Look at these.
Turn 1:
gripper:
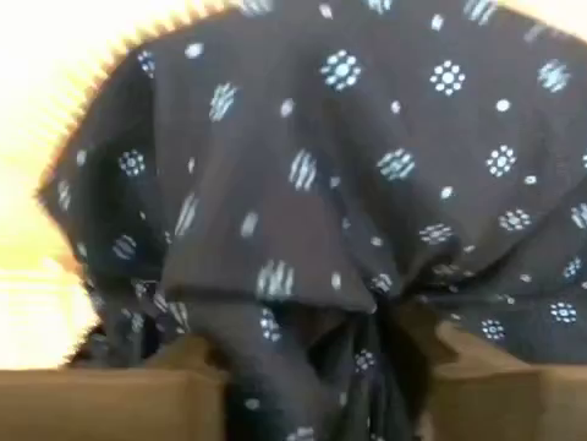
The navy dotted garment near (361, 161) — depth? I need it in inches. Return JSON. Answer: {"estimate_in": 3.4}
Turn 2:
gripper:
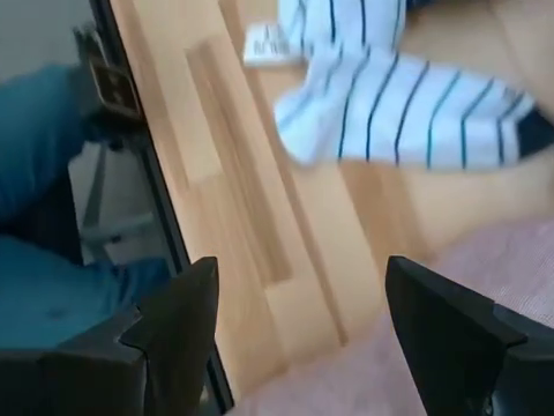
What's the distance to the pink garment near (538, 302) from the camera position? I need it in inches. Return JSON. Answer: {"estimate_in": 9.3}
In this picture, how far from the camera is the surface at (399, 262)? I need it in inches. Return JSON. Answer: {"estimate_in": 3.9}
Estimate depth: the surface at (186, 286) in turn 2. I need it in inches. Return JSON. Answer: {"estimate_in": 3.3}
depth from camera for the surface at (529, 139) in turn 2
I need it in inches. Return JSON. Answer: {"estimate_in": 9.1}
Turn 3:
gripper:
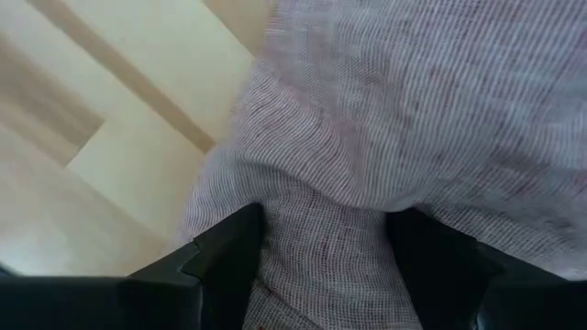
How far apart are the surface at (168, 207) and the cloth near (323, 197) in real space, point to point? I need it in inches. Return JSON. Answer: {"estimate_in": 2.9}
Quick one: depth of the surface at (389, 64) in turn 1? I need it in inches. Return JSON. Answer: {"estimate_in": 3.5}
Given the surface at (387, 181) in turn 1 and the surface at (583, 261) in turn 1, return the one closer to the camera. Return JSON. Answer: {"estimate": "surface at (387, 181) in turn 1"}
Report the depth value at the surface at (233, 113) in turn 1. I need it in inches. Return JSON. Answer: {"estimate_in": 3.2}
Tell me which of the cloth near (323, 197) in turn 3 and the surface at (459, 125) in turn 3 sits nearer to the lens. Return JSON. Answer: {"estimate": "surface at (459, 125) in turn 3"}
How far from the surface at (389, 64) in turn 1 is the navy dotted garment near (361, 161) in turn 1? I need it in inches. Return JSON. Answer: {"estimate_in": 0.9}
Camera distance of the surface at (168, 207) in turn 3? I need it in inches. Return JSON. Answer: {"estimate_in": 5.1}
